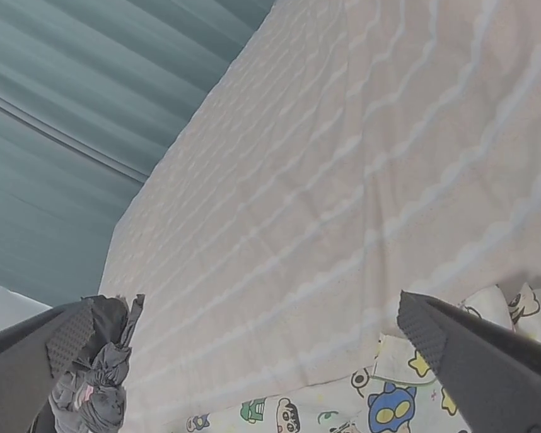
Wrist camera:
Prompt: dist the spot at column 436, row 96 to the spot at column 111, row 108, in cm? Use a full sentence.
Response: Going straight from the spot at column 436, row 96 to the spot at column 111, row 108 covers 157.6cm.

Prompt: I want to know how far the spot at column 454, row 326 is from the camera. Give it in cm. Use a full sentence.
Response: The camera sees the spot at column 454, row 326 at a depth of 7.5cm.

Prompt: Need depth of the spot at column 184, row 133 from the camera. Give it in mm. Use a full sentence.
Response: The spot at column 184, row 133 sits 1314mm from the camera.

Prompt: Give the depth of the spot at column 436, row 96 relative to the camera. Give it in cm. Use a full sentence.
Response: From the lens, the spot at column 436, row 96 is about 34.3cm away.

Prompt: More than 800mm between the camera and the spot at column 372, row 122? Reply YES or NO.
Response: NO.

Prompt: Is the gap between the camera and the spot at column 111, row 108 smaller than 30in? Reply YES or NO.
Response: NO.

